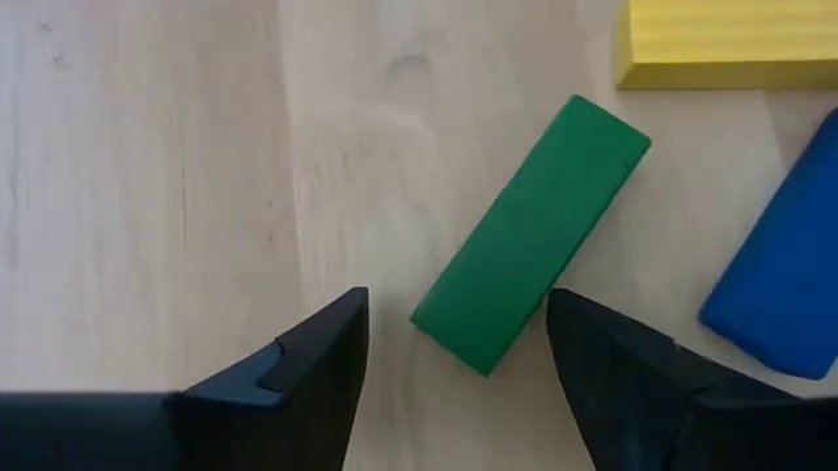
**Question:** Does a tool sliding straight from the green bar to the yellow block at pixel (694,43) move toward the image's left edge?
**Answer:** No

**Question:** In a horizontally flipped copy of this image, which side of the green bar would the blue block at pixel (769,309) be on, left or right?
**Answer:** Left

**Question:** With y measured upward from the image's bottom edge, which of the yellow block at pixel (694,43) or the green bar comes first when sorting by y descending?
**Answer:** The yellow block

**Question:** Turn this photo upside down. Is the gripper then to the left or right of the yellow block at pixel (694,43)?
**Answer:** Right

